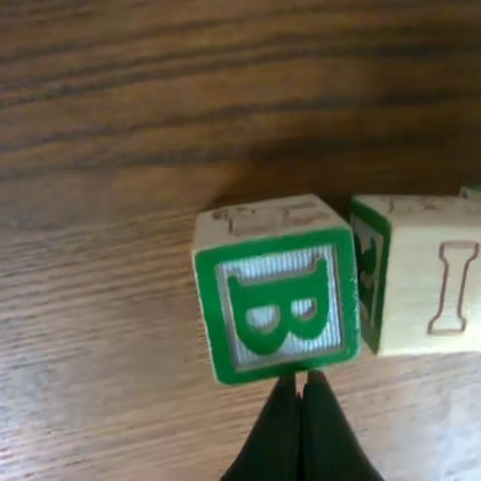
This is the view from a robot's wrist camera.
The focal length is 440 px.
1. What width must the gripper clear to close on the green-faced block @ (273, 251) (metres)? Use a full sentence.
The green-faced block @ (273, 251) is approximately 0.029m in width.
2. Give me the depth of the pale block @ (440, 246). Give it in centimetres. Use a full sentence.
The estimated depth of the pale block @ (440, 246) from the camera is 8.6cm.
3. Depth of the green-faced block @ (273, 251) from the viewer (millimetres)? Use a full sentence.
Looking through the camera, the green-faced block @ (273, 251) is about 80mm away.
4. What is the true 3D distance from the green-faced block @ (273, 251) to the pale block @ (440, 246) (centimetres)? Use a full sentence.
From the green-faced block @ (273, 251) to the pale block @ (440, 246) it is 3.3cm.
